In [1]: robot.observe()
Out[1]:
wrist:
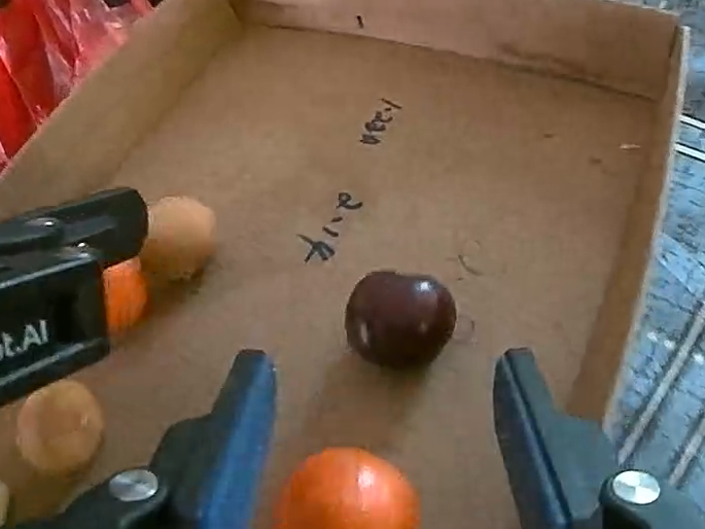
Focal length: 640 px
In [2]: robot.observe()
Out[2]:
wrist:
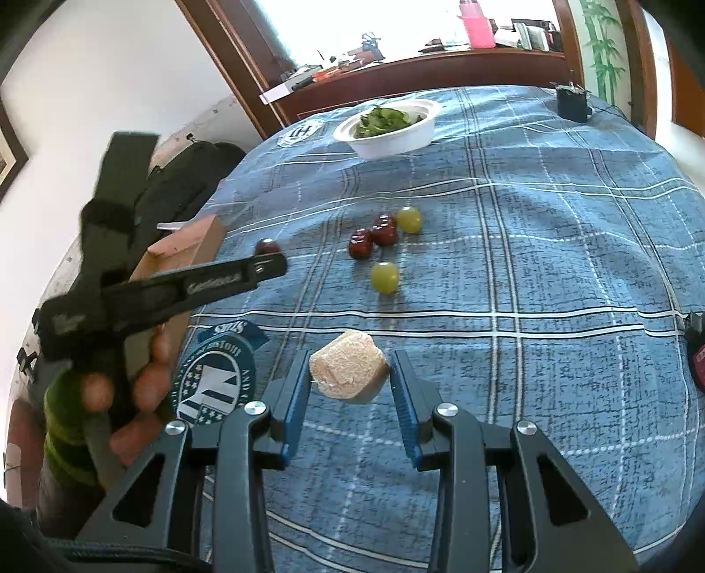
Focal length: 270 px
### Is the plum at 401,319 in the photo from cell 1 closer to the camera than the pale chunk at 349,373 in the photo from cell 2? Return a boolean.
False

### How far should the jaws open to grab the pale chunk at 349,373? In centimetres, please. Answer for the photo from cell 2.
3.1 cm

